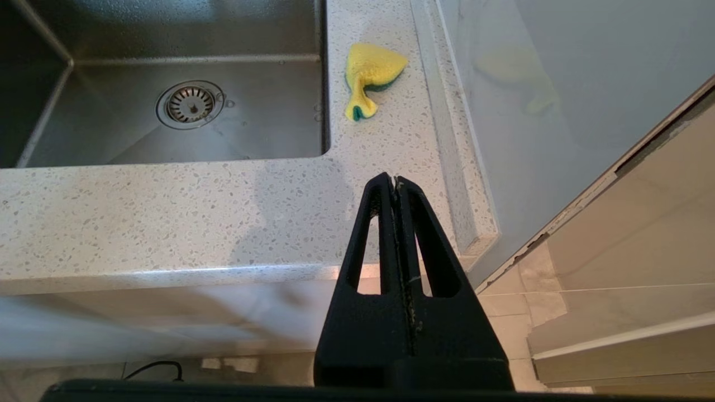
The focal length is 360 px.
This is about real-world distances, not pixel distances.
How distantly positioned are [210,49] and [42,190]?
46.1 cm

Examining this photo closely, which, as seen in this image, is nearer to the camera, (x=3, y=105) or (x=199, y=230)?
(x=199, y=230)

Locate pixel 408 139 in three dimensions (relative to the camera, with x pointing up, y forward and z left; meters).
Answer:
(0.060, 0.343, -0.045)

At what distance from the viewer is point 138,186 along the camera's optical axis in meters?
0.304

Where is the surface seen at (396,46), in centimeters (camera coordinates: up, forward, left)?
(17.7, 40.5, -4.0)

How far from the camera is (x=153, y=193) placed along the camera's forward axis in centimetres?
30.2

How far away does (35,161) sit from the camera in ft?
1.884

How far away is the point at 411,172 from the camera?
326 millimetres

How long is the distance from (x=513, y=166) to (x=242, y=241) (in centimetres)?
21.0

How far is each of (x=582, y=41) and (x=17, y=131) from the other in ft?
2.462

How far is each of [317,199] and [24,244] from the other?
23.3 centimetres

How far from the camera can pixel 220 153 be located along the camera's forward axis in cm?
59.5

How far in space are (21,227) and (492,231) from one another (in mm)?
370

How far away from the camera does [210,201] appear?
30.2 cm

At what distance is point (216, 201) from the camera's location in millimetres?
302

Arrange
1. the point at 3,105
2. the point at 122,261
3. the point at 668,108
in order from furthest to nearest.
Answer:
the point at 3,105 > the point at 122,261 > the point at 668,108

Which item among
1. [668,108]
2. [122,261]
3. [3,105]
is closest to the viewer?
[668,108]

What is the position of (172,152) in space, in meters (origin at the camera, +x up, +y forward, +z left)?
(0.085, 0.593, 0.312)

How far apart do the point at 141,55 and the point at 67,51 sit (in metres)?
0.125

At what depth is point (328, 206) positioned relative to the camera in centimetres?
30.4

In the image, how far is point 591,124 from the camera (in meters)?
0.165

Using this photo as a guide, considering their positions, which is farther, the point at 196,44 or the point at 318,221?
the point at 196,44

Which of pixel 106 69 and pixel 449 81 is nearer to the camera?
pixel 449 81
